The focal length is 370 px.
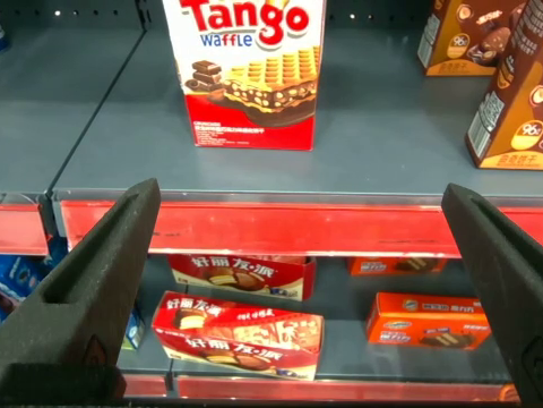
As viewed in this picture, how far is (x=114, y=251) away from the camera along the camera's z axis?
0.088m

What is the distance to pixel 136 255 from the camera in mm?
100

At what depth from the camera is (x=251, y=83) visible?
0.288 meters

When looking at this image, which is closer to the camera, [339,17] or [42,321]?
[42,321]

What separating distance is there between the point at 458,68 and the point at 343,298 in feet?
1.447

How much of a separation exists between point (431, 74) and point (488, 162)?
0.501 feet

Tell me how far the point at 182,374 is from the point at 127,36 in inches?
20.00

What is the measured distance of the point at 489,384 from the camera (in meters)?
0.589

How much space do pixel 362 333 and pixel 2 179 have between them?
572 mm

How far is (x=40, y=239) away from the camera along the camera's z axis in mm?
290

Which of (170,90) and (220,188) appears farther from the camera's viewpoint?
(170,90)

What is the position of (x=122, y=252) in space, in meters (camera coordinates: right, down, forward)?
(-0.037, 0.012, 0.092)

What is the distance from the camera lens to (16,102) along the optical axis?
375 mm

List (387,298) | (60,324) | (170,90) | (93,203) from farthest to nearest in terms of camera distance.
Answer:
(387,298)
(170,90)
(93,203)
(60,324)

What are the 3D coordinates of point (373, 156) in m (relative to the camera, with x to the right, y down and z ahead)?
(0.090, -0.041, 0.323)

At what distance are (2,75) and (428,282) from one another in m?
0.722

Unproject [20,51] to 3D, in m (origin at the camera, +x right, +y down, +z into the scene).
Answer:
(-0.297, -0.180, 0.439)

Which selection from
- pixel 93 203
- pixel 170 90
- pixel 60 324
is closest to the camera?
pixel 60 324

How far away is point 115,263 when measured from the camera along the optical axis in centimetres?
8.7

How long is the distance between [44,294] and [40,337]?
0.012m

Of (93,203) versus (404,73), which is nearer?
(93,203)

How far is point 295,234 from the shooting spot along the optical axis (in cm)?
30.5

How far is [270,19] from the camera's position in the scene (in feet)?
0.841
